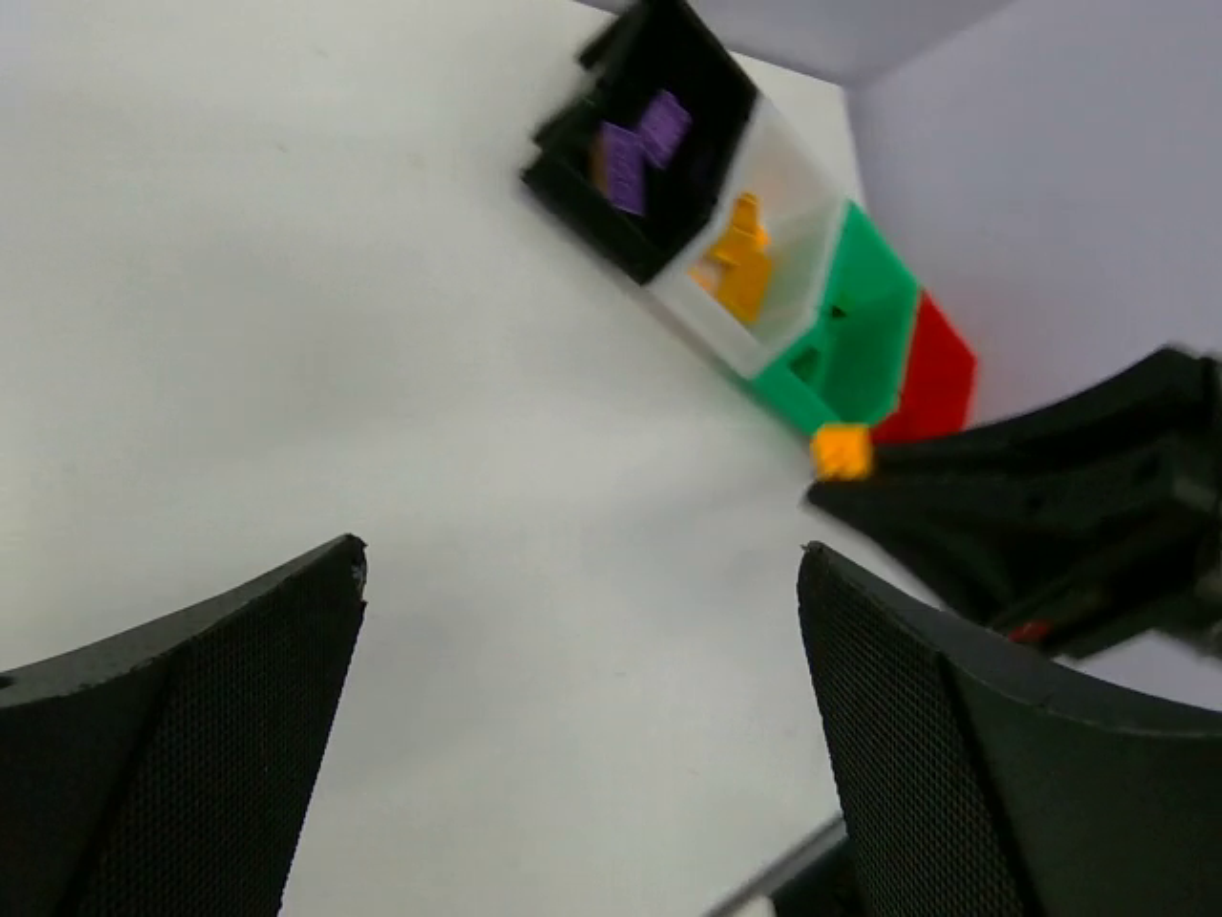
I'd like to know which is nearer the camera: the small orange plastic lego brick at pixel (842, 449) or the red container at pixel (940, 377). Format: JSON -> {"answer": "small orange plastic lego brick"}
Ignore everything else; how wide is the small orange plastic lego brick at pixel (842, 449) in mm? Format: JSON -> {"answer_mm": 21}
Straight-line distance, the green container at pixel (842, 371) to the small orange plastic lego brick at pixel (842, 449) in mm? Format: JSON -> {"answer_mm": 446}
What distance is the green container at pixel (842, 371) from the camera at in mm? Format: JSON -> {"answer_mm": 695}
